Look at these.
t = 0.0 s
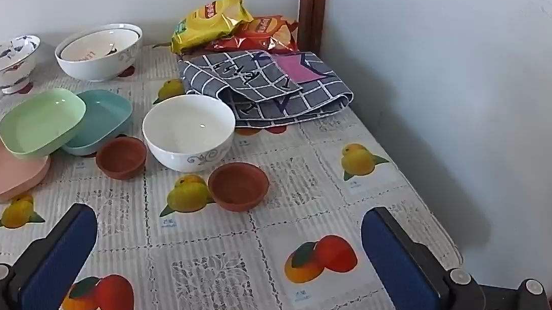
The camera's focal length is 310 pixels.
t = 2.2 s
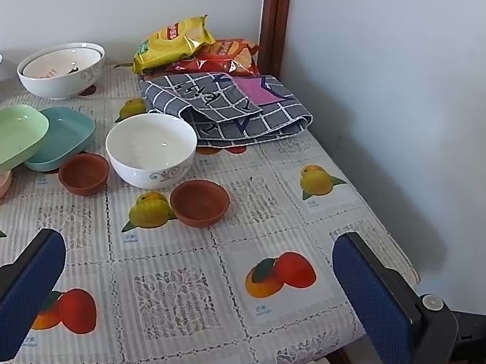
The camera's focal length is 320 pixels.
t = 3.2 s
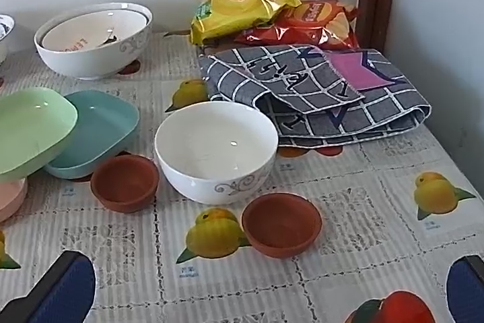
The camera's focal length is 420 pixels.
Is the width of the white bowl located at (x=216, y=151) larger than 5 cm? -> Yes.
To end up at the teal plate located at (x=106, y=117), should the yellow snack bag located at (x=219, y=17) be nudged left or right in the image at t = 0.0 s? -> left
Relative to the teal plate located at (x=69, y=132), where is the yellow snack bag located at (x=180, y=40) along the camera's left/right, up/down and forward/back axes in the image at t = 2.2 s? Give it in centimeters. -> right: 18.5, then up: 19.8, then forward: 12.3
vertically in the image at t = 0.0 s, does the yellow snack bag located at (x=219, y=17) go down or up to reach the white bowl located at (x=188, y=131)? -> down
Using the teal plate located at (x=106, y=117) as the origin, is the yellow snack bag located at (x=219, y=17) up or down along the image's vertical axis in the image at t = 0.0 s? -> up
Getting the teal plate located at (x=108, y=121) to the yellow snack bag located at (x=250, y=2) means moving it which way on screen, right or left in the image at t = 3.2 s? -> right
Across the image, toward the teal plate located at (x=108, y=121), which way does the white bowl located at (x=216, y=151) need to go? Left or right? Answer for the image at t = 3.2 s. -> left
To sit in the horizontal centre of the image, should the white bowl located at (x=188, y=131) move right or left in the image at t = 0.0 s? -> right
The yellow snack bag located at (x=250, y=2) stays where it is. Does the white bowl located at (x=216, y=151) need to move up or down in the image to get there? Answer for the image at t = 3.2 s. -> up
